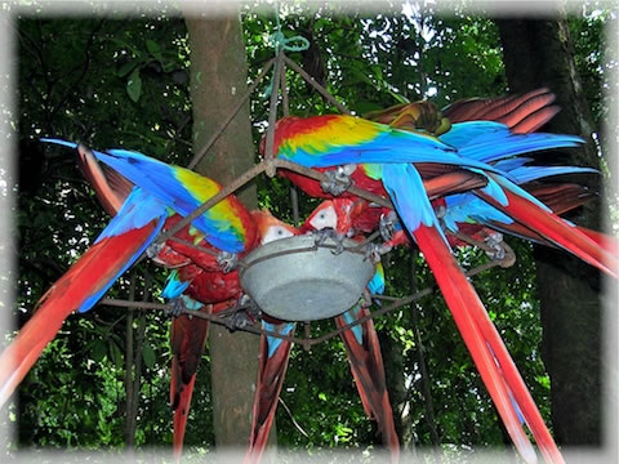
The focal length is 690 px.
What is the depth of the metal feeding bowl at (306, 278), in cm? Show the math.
Edges: (240, 283), (374, 267)
Physical span ≈ 27.5 cm
Span in pixels = √((374 - 240)² + (283 - 267)²) = 135 px
Depth = focal length · physical span / span in pixels = 690 · 27.5 / 135 = 140.6 cm
